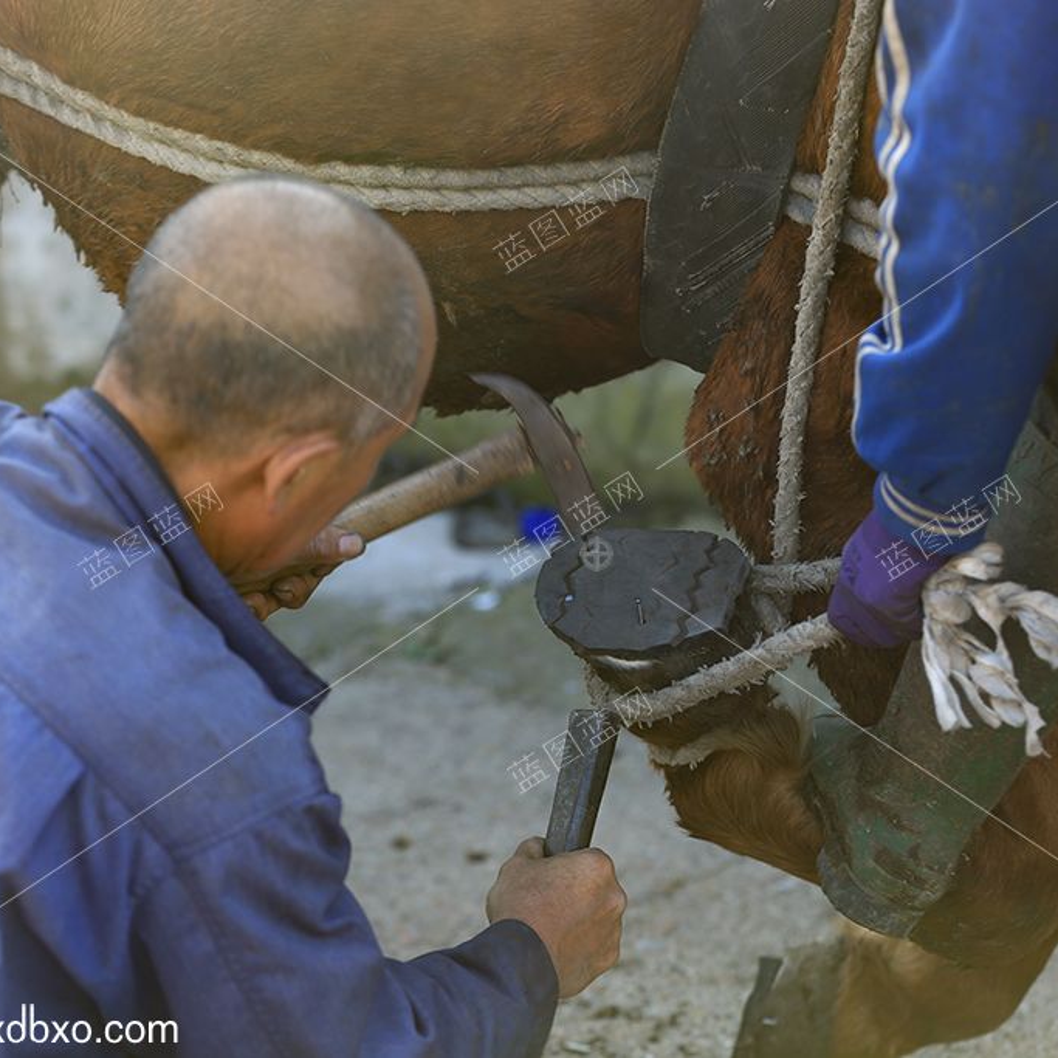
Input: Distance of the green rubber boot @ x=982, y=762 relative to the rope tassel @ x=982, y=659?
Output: 0.15 m.
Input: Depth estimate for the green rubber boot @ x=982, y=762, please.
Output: 1.69 m.
